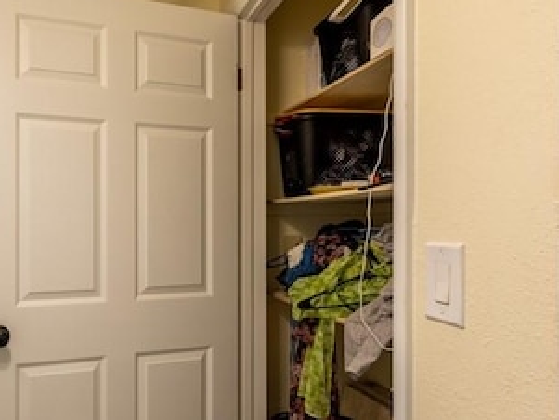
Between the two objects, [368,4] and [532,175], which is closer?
[532,175]

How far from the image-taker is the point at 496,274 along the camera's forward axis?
0.68 m

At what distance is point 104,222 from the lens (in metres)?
1.39

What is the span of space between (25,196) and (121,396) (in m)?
0.68

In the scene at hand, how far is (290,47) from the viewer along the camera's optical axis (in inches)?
80.5

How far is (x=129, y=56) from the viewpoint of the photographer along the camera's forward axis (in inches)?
58.1

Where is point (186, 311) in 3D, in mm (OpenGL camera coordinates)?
(-315, -336, -1533)

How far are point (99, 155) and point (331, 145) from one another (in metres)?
0.77

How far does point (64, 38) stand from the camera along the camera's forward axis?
1371 mm

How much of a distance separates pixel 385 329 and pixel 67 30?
4.06ft

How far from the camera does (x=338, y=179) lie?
1.65m

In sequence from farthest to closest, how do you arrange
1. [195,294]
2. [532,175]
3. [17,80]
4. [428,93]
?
[195,294]
[17,80]
[428,93]
[532,175]

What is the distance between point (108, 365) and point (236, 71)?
3.56 ft

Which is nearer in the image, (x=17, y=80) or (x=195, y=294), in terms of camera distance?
(x=17, y=80)

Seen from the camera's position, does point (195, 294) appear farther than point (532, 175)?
Yes

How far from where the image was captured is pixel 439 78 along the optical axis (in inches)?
31.7

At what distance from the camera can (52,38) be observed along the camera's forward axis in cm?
135

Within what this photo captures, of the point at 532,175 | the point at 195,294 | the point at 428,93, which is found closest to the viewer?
the point at 532,175

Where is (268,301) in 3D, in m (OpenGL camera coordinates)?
(-0.06, -0.37, -1.92)

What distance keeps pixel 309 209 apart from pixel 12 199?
3.70 ft

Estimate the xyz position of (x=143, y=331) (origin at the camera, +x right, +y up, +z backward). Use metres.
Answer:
(-0.44, -0.39, -1.44)

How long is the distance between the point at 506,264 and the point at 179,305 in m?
1.08

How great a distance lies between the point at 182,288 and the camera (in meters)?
1.54
